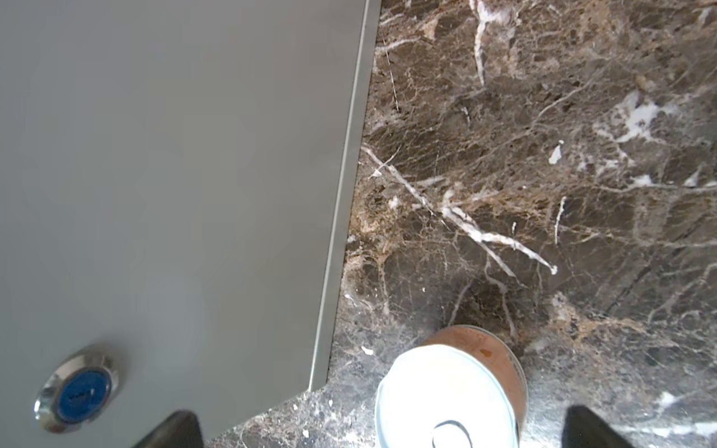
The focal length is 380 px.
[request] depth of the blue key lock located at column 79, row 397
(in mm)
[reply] Close to 143 mm.
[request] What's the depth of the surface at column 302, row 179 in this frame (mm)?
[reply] 249 mm from the camera.
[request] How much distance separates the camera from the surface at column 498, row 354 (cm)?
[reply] About 21.4 cm.
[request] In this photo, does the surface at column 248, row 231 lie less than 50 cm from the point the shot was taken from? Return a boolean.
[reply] true
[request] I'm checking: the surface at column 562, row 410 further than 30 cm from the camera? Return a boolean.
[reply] false
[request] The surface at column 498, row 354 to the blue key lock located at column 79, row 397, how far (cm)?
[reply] About 19.5 cm, straight-line.
